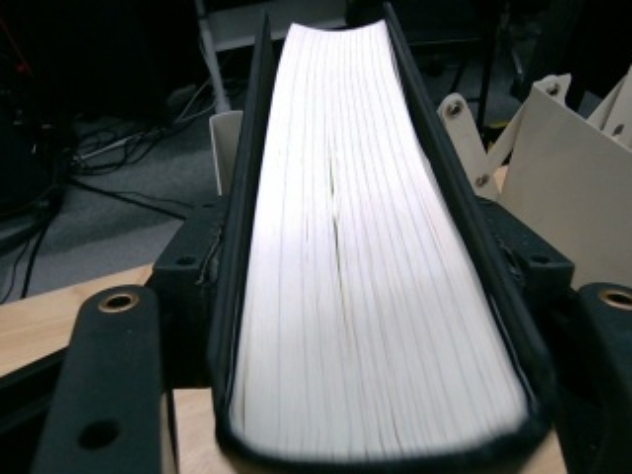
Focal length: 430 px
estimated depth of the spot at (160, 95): 150.3 cm
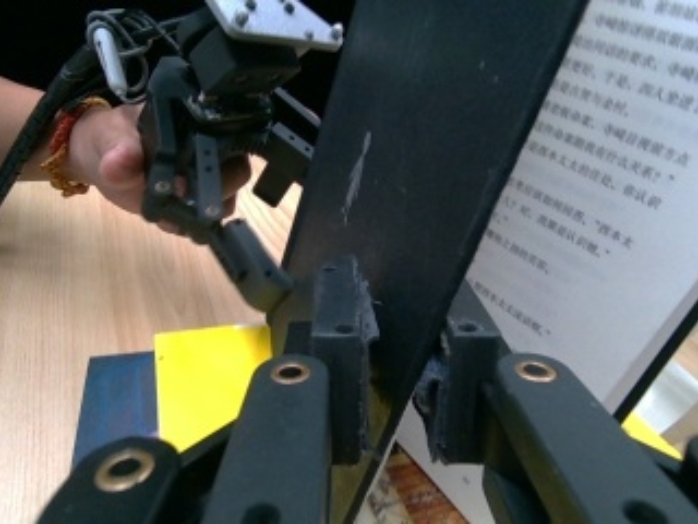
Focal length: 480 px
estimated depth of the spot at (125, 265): 36.1 cm
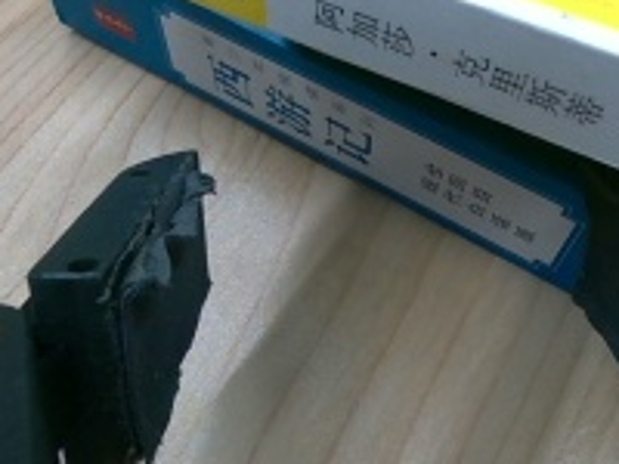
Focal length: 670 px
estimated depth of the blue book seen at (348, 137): 12.3 cm
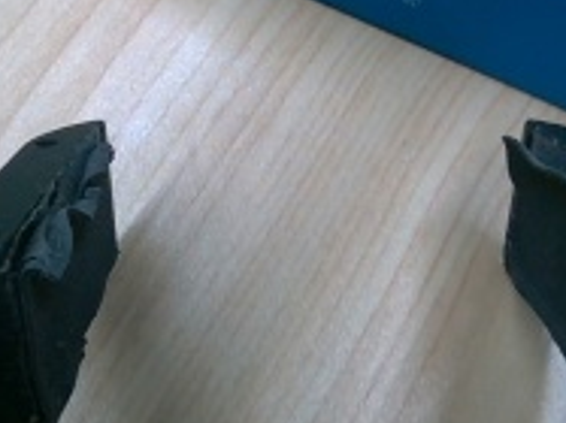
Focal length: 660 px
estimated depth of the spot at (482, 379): 9.8 cm
